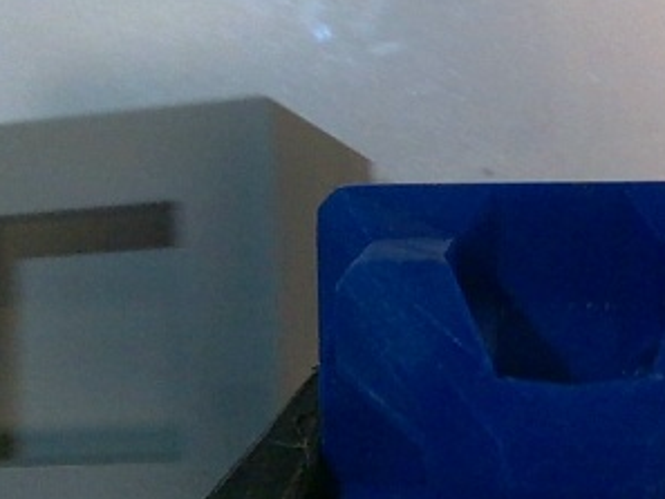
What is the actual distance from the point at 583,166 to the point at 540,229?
148 mm

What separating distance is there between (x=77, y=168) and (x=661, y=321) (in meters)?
0.13

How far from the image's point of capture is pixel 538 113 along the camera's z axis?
0.23 meters

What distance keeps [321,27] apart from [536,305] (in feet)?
0.58

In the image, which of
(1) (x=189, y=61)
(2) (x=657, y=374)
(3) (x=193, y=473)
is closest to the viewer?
(2) (x=657, y=374)

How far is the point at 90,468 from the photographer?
17.2cm

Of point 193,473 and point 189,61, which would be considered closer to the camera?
point 193,473

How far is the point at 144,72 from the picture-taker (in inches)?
10.53

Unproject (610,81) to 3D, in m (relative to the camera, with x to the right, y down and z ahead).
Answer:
(0.074, -0.045, 0.228)

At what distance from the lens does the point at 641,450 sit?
66 mm

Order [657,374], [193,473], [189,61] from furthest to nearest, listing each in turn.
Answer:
[189,61] → [193,473] → [657,374]

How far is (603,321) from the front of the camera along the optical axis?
0.291 ft

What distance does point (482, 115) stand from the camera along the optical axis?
23.7cm

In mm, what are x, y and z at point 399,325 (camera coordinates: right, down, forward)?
(6, 6, 75)

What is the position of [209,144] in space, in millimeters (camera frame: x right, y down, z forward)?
(-22, -20, 171)

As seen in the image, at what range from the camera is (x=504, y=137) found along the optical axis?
23.5 centimetres

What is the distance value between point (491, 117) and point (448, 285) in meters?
0.17

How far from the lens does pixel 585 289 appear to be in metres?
0.09

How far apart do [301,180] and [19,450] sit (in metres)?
0.07

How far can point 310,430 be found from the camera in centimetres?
8.4

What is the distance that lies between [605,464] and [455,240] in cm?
2.8

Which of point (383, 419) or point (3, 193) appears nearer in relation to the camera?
point (383, 419)
